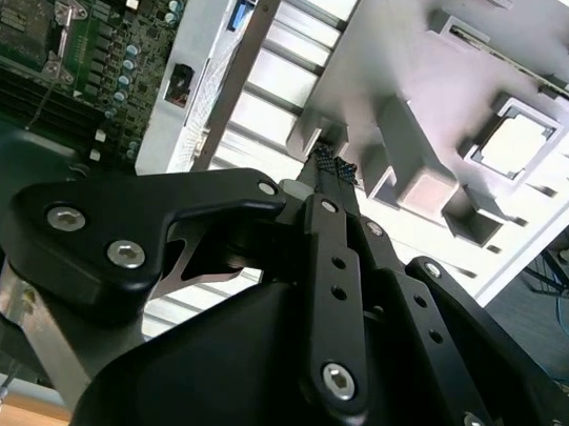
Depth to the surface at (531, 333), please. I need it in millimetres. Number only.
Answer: 1675
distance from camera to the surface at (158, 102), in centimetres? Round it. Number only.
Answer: 20
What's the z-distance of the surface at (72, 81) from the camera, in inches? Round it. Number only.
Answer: 14
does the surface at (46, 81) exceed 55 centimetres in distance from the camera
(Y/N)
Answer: N
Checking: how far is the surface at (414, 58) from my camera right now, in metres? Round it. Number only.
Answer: 0.33
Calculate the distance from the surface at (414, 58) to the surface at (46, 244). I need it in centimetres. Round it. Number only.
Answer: 33
